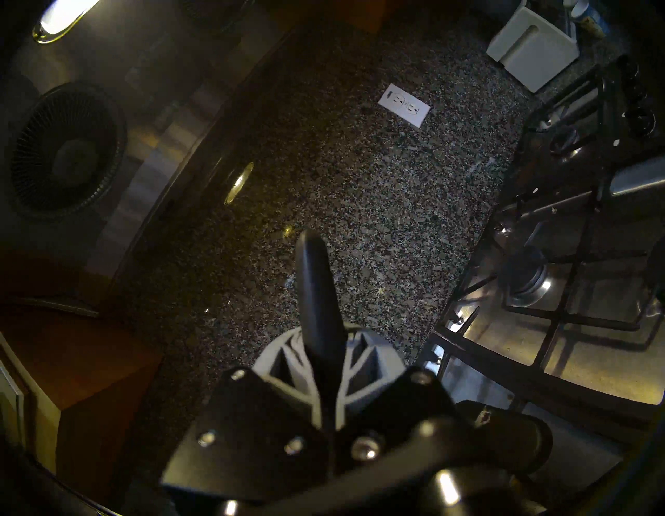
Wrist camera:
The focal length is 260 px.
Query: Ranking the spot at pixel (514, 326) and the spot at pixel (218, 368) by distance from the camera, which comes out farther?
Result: The more distant is the spot at pixel (218, 368).
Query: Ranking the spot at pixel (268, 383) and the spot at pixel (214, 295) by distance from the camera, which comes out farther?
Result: The more distant is the spot at pixel (214, 295).
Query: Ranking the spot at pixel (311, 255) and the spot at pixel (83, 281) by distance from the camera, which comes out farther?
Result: The more distant is the spot at pixel (83, 281).
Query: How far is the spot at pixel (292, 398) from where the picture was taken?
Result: 2.9 inches or so.
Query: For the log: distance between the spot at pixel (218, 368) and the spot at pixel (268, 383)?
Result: approx 19.8 inches
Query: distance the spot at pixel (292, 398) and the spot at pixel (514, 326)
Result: Looks like 14.0 inches.
